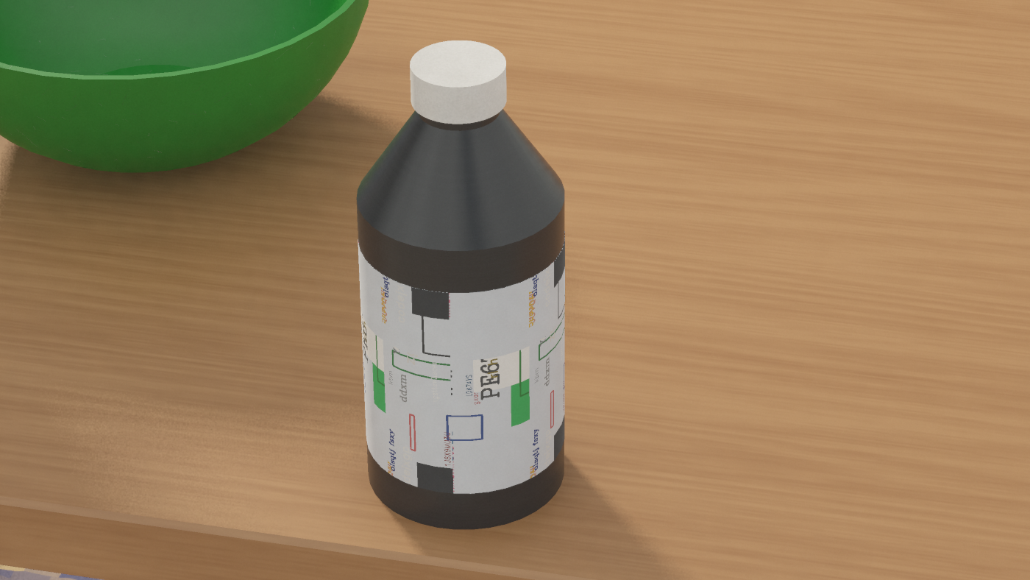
Input: Who's farther from the camera here, the spot at pixel <430, 346> or the spot at pixel <338, 60>? Format: JSON
Output: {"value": "spot at pixel <338, 60>"}
Input: i need the depth for the bottle located at <463, 303>
Use centimetres. Format: JSON
Output: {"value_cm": 94.9}
Input: How far into the scene is the spot at pixel <587, 224>, counting from the camera (centimetres)? Format: JSON
Output: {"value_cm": 115.6}
Input: Estimate the camera's range to the spot at pixel <1023, 497>. Use centimetres. Format: JSON
Output: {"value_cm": 101.1}
Input: How distant is the bottle located at <463, 303> from the spot at pixel <957, 221> (centimetres)? Format: JSON
Output: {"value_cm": 27.9}
Input: Is the spot at pixel <556, 455> less than 70 centimeters from the camera? Format: JSON
Output: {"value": false}
Input: Find the depth of the spot at pixel <84, 126>. Use centimetres. Format: JSON
Output: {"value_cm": 112.7}
